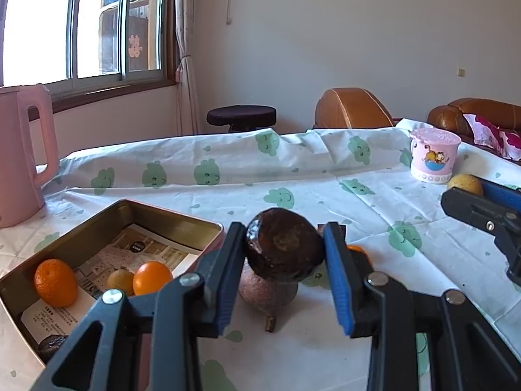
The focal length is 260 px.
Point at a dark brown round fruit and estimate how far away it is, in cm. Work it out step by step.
Pixel: (283, 249)
Opposite edges: (253, 218), (309, 274)
Size in pixels = sqrt((309 - 253)^2 + (274 - 218)^2) = 79 px
True size ≈ 3.4 cm
Distance = focal length * true size / size in pixels = 260 * 3.4 / 79 = 11.2 cm
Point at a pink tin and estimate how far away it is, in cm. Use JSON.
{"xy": [433, 147], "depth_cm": 41.0}
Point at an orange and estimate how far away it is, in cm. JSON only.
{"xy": [152, 275], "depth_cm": 18.3}
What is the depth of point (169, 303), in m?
0.063
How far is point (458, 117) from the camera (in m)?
2.106
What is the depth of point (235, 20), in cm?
230.8
